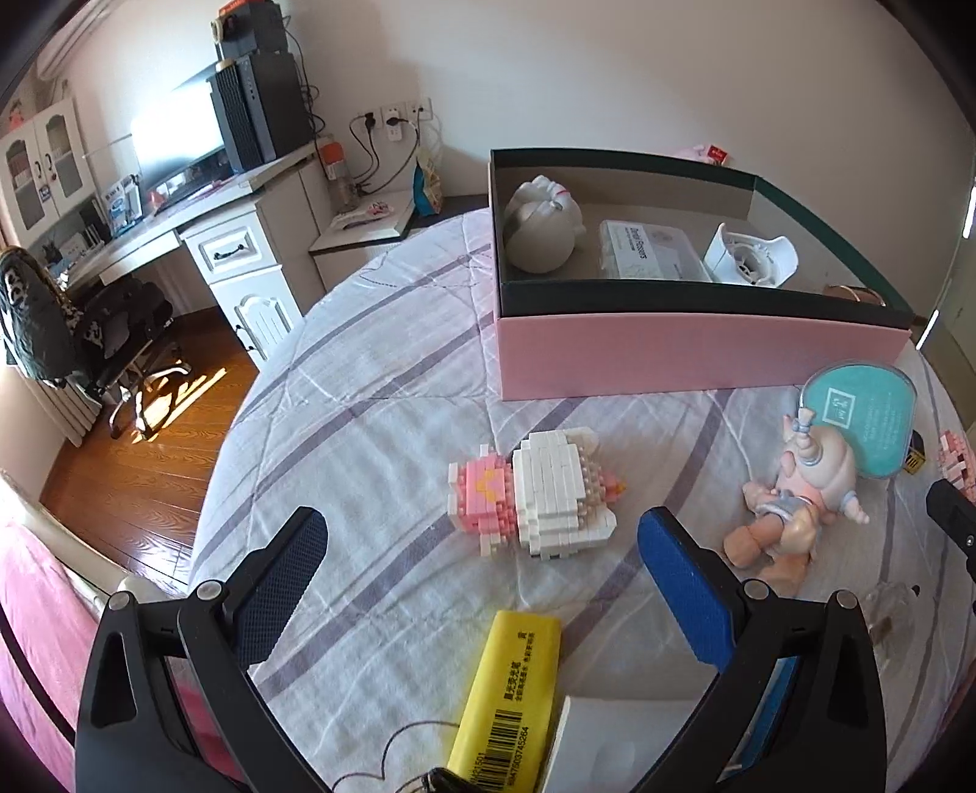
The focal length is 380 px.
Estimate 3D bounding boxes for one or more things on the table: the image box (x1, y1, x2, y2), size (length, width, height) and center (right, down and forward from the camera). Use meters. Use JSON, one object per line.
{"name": "pink white block toy", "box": [448, 428, 624, 559], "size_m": [0.057, 0.039, 0.025], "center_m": [0.017, 0.034, 0.120]}

